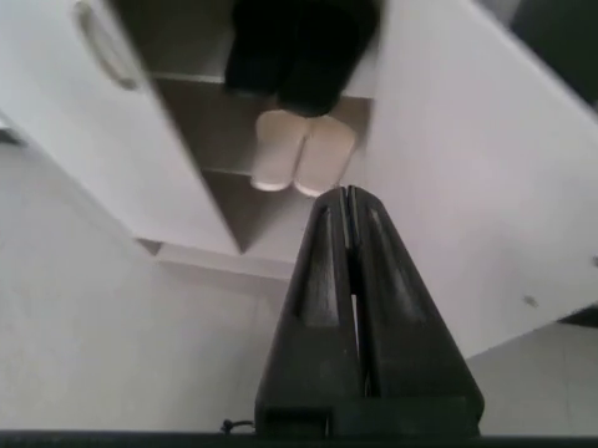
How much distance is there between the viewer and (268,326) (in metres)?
0.95

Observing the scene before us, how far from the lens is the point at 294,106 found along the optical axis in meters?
0.49

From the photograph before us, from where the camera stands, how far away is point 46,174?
1.17m

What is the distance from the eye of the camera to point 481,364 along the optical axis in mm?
880

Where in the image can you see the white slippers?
(300, 152)

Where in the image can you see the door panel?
[520,187]

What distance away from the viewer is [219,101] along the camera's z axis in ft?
2.53
